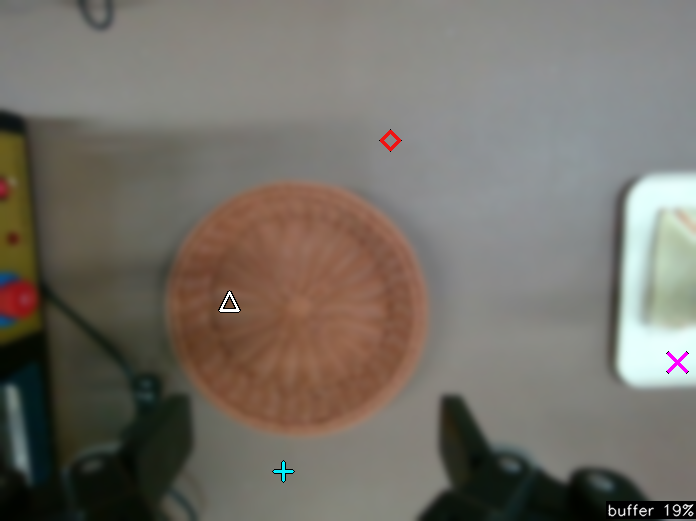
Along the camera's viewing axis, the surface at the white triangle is 51.7 cm out.
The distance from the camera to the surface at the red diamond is 50.1 cm.
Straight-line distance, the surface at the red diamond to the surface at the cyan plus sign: 44.9 cm.
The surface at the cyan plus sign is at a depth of 55.9 cm.
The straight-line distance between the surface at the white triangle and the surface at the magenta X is 57.2 cm.
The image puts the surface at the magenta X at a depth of 53.5 cm.
